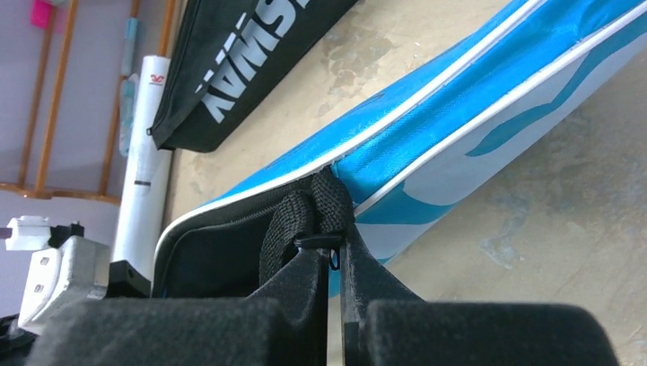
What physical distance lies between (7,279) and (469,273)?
0.816 meters

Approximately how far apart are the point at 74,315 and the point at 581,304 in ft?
1.022

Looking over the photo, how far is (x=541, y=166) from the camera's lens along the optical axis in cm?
29.0

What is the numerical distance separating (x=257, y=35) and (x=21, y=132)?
21.71 inches

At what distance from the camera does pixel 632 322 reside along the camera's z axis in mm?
241

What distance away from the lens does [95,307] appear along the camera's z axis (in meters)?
0.035

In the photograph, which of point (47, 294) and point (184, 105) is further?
point (184, 105)

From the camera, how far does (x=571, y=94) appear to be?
0.459 feet

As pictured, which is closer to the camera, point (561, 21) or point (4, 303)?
point (561, 21)

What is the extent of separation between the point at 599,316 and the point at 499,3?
259 mm

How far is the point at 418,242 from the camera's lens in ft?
1.153

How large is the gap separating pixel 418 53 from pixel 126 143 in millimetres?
589

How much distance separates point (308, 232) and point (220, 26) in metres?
0.374

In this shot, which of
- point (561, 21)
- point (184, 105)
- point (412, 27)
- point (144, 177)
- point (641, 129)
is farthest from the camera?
point (144, 177)

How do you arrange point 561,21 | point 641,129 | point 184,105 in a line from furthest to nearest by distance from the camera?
point 184,105, point 641,129, point 561,21

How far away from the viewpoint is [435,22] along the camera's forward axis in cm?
36.9

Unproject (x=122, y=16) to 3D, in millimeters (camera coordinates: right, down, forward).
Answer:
(-414, -344, 820)

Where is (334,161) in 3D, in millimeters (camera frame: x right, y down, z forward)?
(4, -8, 139)

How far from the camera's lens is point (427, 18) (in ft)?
1.233

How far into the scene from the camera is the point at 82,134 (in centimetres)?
77.2

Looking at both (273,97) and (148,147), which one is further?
(148,147)

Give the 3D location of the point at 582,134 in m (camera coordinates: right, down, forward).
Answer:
(0.189, -0.036, 0.274)

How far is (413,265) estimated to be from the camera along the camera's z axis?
35.2cm
